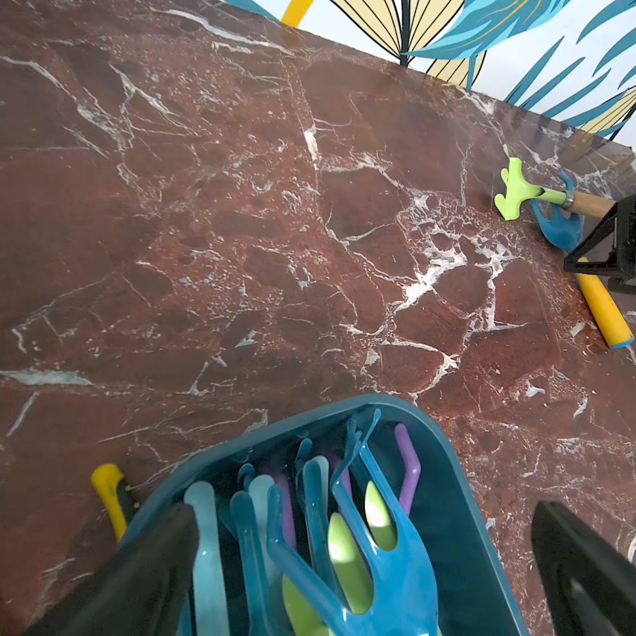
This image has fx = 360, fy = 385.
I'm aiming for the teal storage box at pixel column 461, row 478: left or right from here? right
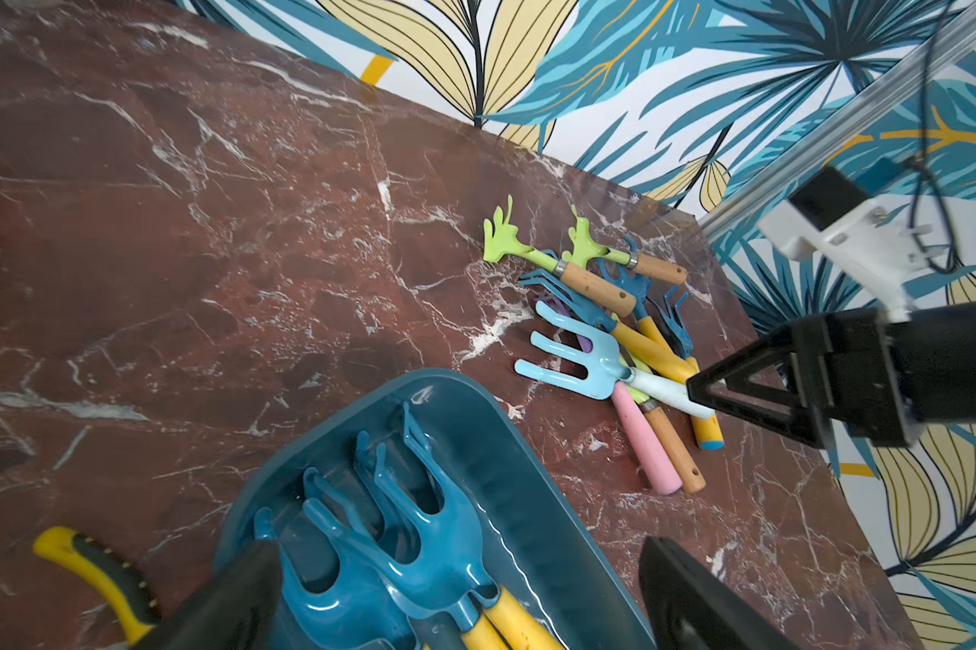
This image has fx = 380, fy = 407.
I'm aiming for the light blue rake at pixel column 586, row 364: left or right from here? right
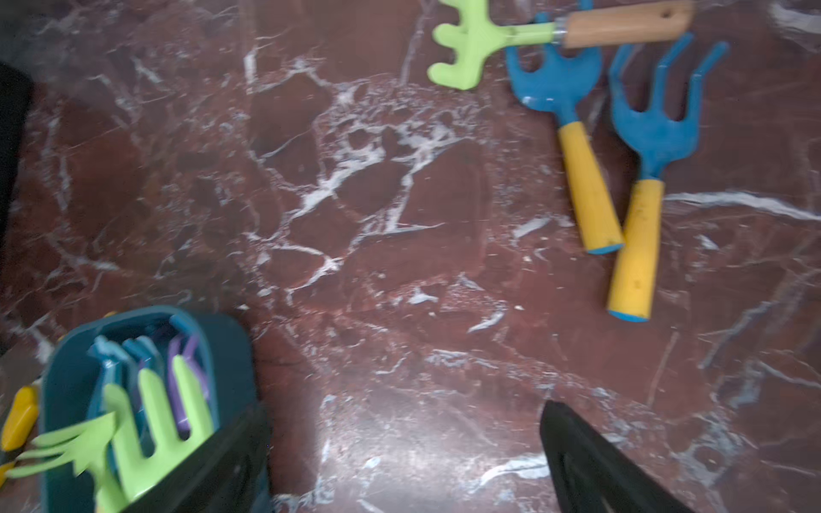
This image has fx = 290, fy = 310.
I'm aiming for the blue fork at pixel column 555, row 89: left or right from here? right
